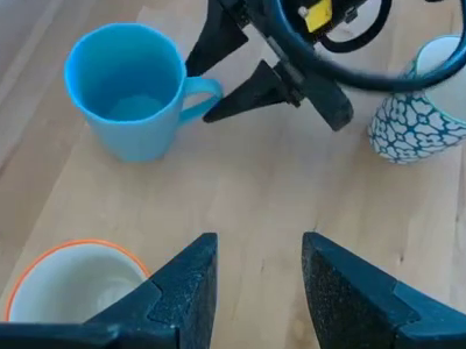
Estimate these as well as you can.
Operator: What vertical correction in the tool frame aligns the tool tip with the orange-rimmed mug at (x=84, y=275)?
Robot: down: 93 mm
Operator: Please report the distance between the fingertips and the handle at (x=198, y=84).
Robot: 209 mm
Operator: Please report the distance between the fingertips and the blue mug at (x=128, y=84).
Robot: 259 mm
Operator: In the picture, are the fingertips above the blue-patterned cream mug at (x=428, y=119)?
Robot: no
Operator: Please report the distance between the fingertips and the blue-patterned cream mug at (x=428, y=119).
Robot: 253 mm
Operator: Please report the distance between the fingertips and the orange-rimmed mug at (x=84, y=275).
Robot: 187 mm
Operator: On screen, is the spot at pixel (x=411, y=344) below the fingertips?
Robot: yes
